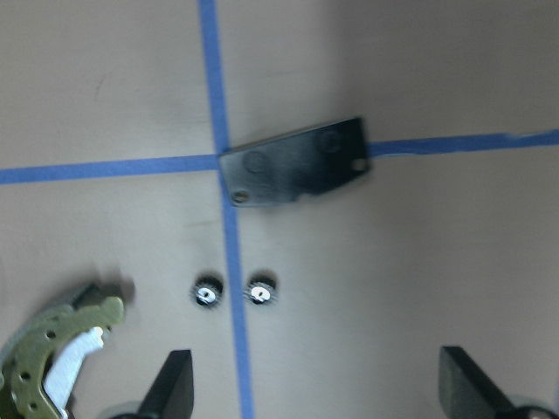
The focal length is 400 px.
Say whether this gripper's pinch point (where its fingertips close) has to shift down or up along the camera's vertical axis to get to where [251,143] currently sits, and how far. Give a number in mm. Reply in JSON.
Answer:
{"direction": "up", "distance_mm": 99}

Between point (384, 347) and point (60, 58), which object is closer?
point (60, 58)

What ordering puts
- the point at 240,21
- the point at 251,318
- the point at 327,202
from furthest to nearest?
the point at 251,318 → the point at 327,202 → the point at 240,21

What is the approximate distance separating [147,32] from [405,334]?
26.0 cm

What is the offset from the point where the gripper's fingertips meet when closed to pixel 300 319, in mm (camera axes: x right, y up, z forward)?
(0, -20, 128)

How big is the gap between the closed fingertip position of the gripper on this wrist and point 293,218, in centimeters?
11.8

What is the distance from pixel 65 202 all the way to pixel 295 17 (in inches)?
7.29

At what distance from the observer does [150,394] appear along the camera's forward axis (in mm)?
115

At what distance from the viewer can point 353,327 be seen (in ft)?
0.949

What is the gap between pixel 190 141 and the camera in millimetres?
252

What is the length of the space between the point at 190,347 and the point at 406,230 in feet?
0.572

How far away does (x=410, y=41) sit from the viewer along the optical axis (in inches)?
9.22

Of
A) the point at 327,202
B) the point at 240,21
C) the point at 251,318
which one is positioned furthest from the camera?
the point at 251,318

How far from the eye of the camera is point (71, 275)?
0.279m

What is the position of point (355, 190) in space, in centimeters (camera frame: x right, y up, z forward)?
(4.7, 1.3, 26.0)

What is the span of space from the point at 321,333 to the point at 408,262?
0.260 ft

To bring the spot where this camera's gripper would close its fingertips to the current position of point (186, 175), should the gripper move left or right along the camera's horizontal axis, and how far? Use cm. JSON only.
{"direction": "left", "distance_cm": 7.3}

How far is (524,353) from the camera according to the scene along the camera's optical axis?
0.968 ft

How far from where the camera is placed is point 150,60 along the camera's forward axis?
0.238 m

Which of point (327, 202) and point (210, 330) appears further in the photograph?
point (210, 330)

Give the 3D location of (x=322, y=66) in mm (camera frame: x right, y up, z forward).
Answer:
(24, 85, 239)

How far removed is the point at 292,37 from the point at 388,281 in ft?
0.554

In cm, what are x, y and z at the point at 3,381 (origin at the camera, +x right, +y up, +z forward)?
(-17.9, -11.0, 25.9)

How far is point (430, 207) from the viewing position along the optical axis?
263 millimetres

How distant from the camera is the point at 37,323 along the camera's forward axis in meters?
0.256

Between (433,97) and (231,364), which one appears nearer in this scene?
(433,97)

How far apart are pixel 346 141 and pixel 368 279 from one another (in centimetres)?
9.8
